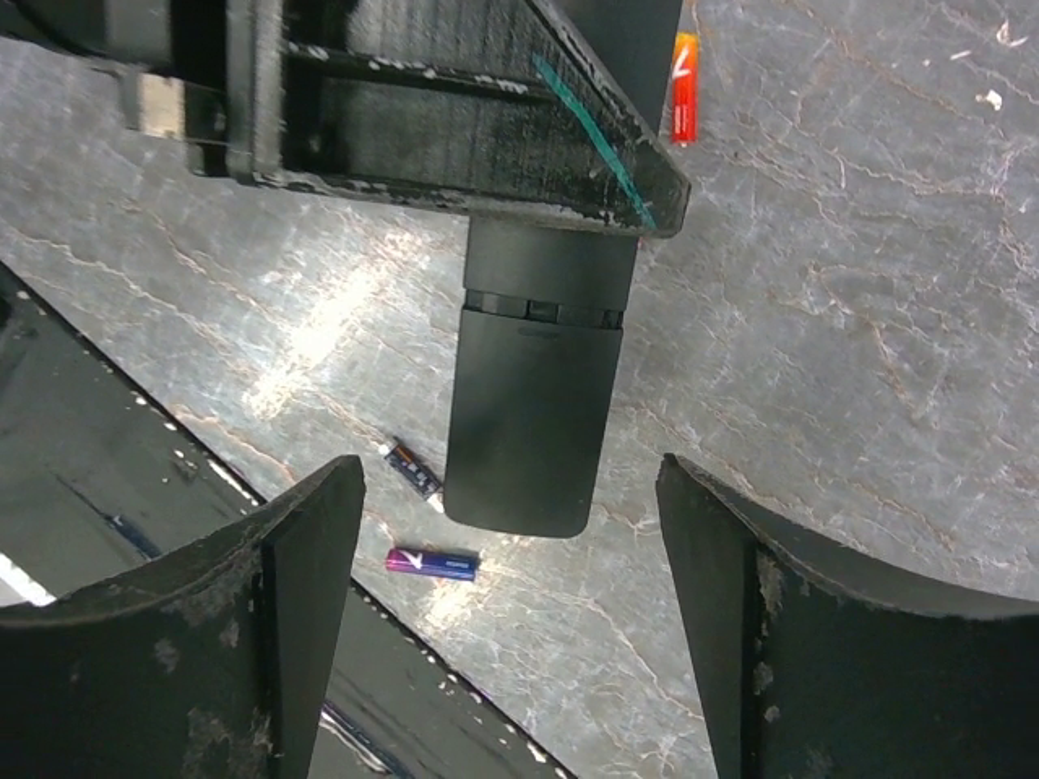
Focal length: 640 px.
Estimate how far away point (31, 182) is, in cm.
29.6
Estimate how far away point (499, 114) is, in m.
0.122
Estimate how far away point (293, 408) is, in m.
0.303
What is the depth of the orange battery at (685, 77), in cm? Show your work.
Physical size ≈ 4.3 cm
Edge pixels: (685, 33), (685, 142)
Size in pixels = 142 - 33 = 109 px
Distance from the camera = focal length · physical size / size in pixels = 640 · 4.3 / 109 = 25.2 cm
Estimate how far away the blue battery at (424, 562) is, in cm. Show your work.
Physical size ≈ 4.3 cm
Edge pixels: (387, 558), (476, 569)
Size in pixels = √((476 - 387)² + (569 - 558)²) = 90 px
Distance from the camera = focal length · physical size / size in pixels = 640 · 4.3 / 90 = 30.6 cm
